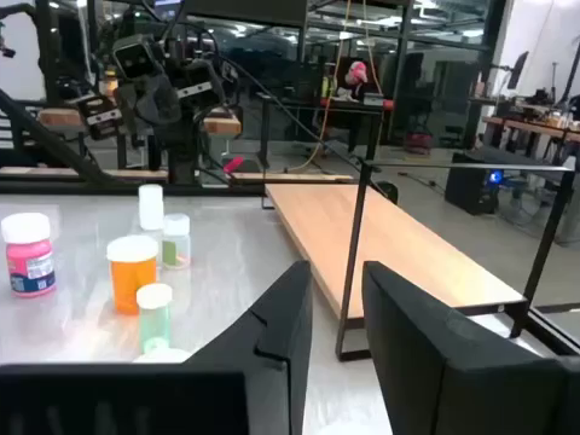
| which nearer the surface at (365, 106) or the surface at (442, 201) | the surface at (442, 201) |
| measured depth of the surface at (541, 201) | 3.49 meters |
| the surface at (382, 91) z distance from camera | 4.50 meters |
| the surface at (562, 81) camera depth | 4.07 meters |
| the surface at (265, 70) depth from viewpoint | 4.18 meters |
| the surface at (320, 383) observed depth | 0.32 meters |
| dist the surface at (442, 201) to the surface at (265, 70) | 2.27 meters |
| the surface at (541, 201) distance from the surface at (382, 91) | 2.07 meters |
